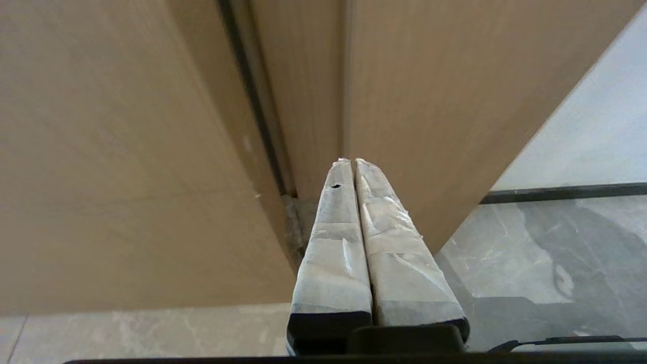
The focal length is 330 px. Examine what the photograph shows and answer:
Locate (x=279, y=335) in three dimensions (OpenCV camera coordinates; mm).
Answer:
(-87, 292, 651)

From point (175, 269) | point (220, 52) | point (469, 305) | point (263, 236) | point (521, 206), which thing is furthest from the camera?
point (521, 206)

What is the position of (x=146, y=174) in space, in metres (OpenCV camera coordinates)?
(-0.127, -0.010, 0.235)

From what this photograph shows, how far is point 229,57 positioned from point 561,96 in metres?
0.26

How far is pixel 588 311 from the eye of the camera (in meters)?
0.66

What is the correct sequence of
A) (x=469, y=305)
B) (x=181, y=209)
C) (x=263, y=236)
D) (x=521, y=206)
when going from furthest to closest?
(x=521, y=206)
(x=469, y=305)
(x=263, y=236)
(x=181, y=209)

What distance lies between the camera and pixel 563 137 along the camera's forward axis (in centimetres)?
59.4

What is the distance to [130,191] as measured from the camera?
257 millimetres

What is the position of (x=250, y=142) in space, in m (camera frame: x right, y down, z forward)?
(-0.056, -0.035, 0.254)

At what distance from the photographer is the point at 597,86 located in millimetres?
482

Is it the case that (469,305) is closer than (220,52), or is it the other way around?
(220,52)

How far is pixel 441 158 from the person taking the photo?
0.33m

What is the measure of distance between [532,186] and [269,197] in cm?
69.0

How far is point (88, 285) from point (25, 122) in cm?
40.6

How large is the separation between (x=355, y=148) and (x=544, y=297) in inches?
24.50

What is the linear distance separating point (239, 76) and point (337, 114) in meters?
0.09

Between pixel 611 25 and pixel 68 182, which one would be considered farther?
pixel 68 182

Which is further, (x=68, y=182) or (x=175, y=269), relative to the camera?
(x=175, y=269)

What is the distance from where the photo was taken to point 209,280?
49.3cm

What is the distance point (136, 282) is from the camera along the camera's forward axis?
0.49 metres

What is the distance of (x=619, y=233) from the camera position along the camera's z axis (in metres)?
0.74

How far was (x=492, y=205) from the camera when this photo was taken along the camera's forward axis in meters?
0.79

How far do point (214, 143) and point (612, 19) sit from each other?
261 mm
